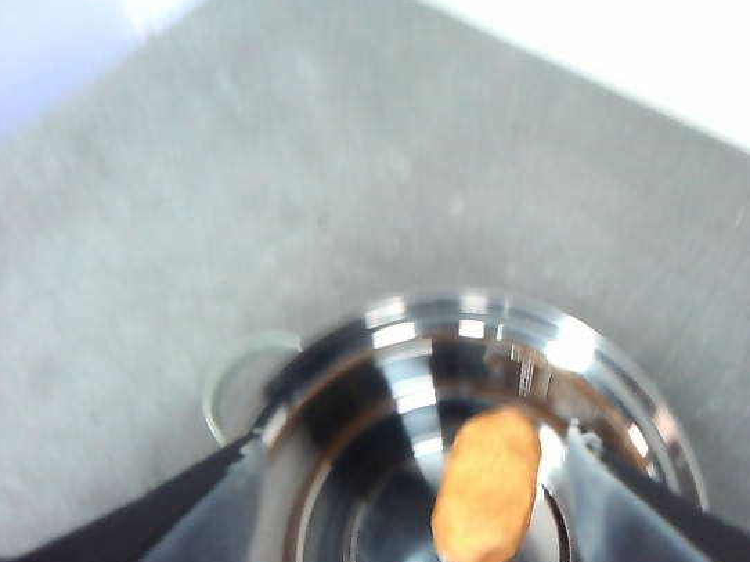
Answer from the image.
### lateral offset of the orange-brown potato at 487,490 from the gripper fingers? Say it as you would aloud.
right by three centimetres

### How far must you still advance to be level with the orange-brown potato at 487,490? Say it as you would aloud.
fifteen centimetres

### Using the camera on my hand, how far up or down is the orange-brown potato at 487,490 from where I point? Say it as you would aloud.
down by twelve centimetres

